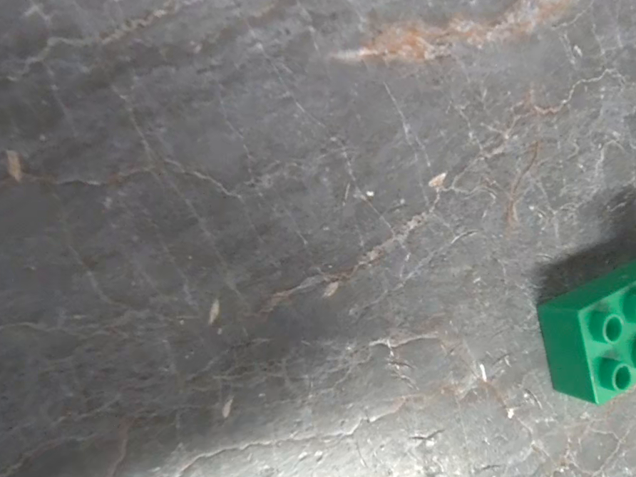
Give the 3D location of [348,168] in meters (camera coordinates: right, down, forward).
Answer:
(0.010, -0.018, 0.141)

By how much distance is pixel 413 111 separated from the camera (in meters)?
0.148

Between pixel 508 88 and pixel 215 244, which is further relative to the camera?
pixel 508 88

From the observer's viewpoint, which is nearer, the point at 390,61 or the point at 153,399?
the point at 153,399

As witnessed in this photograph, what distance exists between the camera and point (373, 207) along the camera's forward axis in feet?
0.468

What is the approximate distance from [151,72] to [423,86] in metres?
0.076

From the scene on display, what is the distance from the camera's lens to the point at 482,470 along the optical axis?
15.1 cm

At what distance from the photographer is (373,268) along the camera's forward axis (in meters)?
0.142

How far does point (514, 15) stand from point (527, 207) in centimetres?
5.9

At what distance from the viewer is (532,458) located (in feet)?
0.516

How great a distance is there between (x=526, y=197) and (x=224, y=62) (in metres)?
0.103

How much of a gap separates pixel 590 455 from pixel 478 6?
155mm

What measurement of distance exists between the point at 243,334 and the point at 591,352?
109 millimetres

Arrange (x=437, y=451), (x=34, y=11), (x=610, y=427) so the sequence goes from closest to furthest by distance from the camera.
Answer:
(x=34, y=11), (x=437, y=451), (x=610, y=427)

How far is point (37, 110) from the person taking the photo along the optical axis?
0.390 ft

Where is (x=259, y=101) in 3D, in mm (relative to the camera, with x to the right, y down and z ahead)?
(-14, -33, 134)

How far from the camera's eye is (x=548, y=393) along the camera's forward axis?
6.31 inches

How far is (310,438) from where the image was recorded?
13.4 cm

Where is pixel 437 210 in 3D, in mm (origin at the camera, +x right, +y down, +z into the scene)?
(38, -8, 149)

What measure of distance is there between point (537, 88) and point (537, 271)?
0.191 ft

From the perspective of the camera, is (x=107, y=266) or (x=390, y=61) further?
(x=390, y=61)

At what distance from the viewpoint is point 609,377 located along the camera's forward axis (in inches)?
5.52

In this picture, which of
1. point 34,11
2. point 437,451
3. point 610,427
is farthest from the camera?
point 610,427
